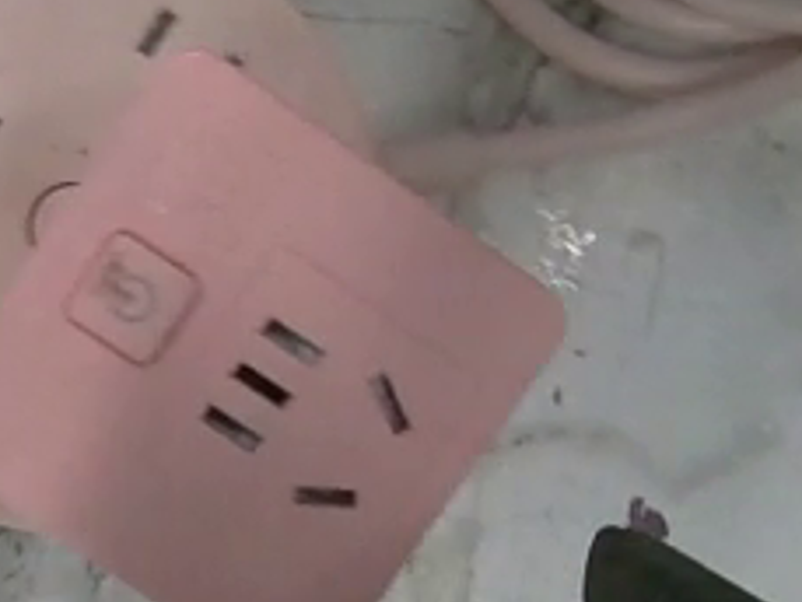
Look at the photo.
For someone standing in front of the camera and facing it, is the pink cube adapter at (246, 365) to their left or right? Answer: right
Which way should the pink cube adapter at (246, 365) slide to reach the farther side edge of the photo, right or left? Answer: right
